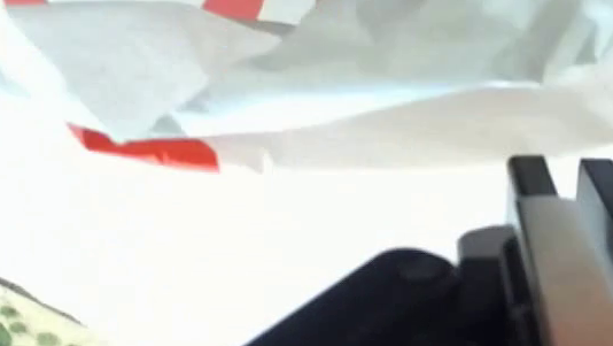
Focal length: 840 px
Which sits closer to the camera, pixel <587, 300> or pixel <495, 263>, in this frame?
The closer one is pixel <587, 300>.
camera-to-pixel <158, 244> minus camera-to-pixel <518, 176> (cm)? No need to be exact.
It's 48 centimeters farther away.
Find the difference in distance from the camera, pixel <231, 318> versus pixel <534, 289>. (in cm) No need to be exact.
About 61 centimeters further away.
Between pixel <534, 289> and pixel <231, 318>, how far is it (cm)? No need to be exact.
Estimated: 62 centimeters.
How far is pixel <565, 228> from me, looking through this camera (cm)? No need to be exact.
13 centimeters or so.
